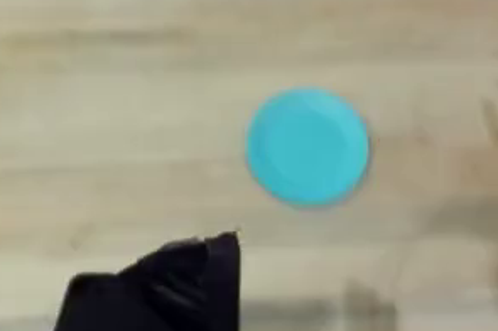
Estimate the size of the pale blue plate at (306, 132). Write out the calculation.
True size ≈ 11.5 cm
Edge pixels: (247, 146), (368, 146)
Apparent size = 368 - 247 = 121 px
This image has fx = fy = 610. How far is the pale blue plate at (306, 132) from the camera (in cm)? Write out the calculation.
Depth = focal length · true size / apparent size = 610 · 11.5 / 121 = 58.0 cm
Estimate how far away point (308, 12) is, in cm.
61.6
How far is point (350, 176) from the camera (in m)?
0.576
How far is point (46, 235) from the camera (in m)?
0.562
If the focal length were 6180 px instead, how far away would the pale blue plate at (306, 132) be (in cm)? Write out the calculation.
Depth = focal length · true size / apparent size = 6180 · 11.5 / 121 = 587.4 cm
